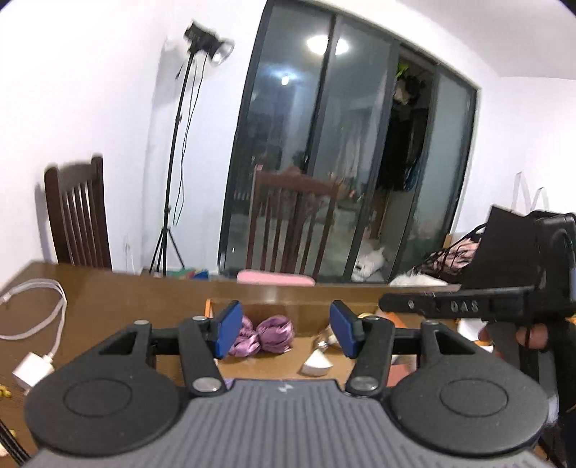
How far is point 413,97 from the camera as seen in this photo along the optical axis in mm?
2110

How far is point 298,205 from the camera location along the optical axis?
4.662 feet

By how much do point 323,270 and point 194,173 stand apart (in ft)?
4.467

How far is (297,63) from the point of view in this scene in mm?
1712

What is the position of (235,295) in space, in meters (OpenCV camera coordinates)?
(-0.112, 0.117, 0.564)

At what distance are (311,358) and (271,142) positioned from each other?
176.9cm

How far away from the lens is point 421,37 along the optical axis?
168.1cm

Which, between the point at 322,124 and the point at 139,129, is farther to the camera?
the point at 322,124

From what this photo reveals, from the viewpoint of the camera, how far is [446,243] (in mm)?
2405

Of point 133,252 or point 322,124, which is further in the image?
point 322,124

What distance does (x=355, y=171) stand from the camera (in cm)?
213.5

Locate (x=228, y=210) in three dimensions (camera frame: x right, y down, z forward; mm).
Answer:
(-433, -219, 1939)

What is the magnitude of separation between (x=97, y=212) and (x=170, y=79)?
1.119 m

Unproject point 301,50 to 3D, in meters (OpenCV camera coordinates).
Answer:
(0.107, -1.440, 1.675)

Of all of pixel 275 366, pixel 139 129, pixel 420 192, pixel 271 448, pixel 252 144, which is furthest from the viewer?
pixel 420 192

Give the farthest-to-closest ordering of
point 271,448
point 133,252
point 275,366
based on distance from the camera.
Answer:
point 133,252
point 275,366
point 271,448

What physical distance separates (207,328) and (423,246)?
9.348 feet

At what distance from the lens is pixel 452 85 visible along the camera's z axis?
1.988 m

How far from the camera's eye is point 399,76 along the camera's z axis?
1.998 m

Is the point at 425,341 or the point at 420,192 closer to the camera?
the point at 425,341

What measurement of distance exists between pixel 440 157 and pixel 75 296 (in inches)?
110.10

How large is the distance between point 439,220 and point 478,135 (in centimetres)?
105.7

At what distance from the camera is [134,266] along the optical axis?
156.8 cm
